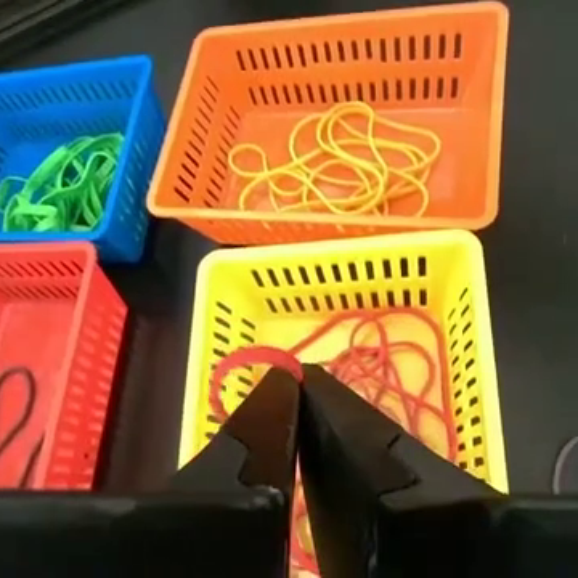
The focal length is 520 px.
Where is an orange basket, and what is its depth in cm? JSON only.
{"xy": [410, 61], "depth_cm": 26.1}
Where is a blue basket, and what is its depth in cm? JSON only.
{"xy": [10, 114], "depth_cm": 34.4}
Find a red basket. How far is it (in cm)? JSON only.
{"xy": [13, 305], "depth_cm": 31.7}
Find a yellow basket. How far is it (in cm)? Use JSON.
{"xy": [270, 291], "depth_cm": 24.1}
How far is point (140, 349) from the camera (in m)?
0.29
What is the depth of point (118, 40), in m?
0.38
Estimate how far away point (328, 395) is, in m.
0.09
